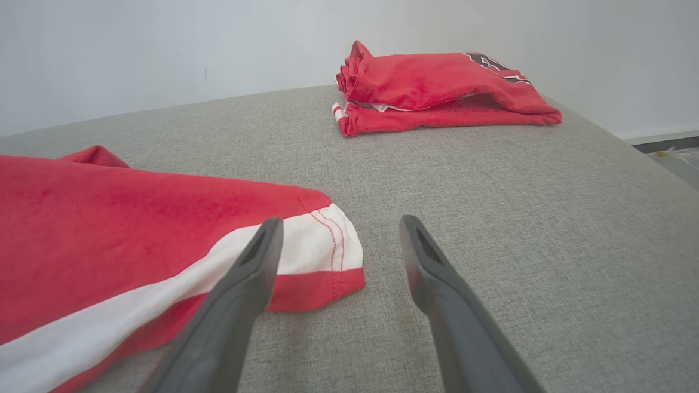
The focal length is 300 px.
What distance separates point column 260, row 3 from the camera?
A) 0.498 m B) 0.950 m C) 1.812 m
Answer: A
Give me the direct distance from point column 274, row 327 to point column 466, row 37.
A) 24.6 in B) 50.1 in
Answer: A
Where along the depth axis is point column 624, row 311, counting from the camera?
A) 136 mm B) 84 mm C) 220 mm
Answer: A
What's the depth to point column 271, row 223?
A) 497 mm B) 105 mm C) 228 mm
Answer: B
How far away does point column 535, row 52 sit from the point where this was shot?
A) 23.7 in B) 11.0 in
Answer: A
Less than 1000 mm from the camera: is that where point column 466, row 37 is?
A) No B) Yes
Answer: B
